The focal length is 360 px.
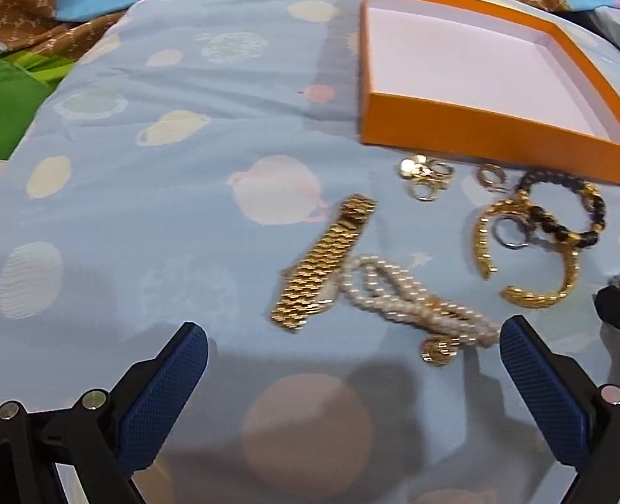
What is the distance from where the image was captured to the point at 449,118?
0.16m

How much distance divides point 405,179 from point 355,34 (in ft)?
0.51

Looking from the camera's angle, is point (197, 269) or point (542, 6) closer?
point (197, 269)

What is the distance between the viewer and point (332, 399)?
0.12m

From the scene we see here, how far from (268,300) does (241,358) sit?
26 millimetres

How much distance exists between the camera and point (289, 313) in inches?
5.54

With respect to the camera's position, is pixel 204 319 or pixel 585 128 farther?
pixel 585 128

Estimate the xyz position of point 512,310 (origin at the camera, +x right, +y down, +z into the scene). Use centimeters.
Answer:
(8.9, 2.8, 14.0)

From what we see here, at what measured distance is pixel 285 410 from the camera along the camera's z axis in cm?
12.3

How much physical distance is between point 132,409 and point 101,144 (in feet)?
0.57

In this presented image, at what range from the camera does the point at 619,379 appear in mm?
118

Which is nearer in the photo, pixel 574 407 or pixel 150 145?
pixel 574 407

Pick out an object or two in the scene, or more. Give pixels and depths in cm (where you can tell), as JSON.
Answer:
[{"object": "pearl bracelet", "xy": [408, 301]}, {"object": "gold watch band", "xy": [321, 266]}, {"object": "empty orange box", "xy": [473, 132], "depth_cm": 16.7}, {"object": "gold bangle", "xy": [536, 287]}, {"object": "dark bead bracelet", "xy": [573, 211]}]

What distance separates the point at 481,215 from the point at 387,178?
51 mm

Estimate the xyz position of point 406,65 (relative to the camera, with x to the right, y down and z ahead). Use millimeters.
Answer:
(67, -133, 227)

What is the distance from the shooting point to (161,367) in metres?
0.09

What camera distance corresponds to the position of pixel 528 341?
0.288 ft

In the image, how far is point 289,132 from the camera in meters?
0.19
